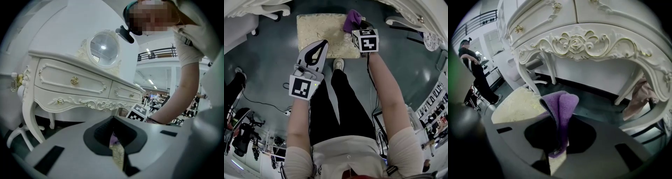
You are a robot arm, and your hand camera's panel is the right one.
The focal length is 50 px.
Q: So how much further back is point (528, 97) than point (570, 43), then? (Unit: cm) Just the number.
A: 7.1
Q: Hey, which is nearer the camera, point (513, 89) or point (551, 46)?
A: point (551, 46)
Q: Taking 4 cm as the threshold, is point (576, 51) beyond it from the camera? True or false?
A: True
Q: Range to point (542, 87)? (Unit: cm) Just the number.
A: 88.2
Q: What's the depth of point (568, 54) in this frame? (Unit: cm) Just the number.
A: 12.2
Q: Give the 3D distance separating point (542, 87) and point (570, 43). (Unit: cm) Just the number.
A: 86.0
